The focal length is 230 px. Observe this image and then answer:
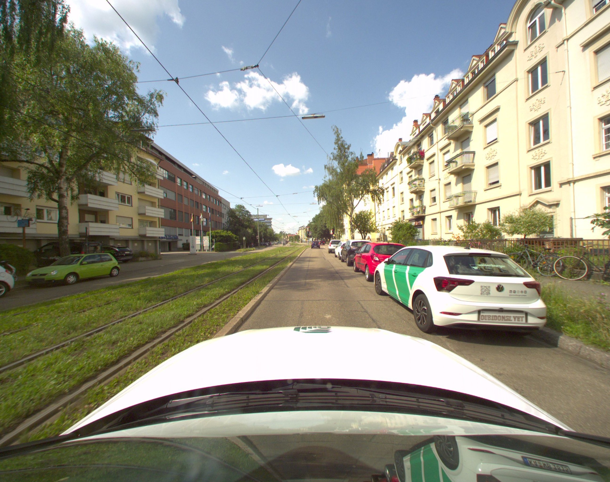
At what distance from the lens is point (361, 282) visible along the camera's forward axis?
832cm

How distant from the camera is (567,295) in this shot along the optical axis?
4.45 metres

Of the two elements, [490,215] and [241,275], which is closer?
[241,275]

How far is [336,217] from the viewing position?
38769 mm

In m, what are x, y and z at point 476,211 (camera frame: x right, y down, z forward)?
(13.91, -2.32, 19.02)

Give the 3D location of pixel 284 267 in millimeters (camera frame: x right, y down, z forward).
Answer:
(-1340, 1504, 12447)

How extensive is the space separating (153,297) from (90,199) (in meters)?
24.9

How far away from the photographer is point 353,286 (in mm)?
7521

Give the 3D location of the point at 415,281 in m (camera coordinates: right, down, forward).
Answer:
(1.92, 0.73, 4.11)

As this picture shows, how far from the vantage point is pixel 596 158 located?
10.9 metres

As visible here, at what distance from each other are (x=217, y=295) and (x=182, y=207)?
61.5 m

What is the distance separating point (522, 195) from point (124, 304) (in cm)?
2110

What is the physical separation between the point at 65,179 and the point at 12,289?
7312 mm

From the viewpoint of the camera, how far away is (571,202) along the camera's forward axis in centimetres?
1192

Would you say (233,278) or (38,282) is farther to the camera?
(38,282)

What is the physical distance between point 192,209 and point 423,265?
71026 mm

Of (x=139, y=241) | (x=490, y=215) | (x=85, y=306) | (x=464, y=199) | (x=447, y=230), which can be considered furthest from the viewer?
(x=139, y=241)

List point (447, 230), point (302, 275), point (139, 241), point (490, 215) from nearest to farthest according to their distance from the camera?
point (302, 275), point (490, 215), point (447, 230), point (139, 241)

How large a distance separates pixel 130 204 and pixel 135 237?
422cm

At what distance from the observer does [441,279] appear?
11.6 feet

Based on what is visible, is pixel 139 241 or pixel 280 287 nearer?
pixel 280 287

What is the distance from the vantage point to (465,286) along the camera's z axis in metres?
3.42

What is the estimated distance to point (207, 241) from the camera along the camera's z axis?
138ft
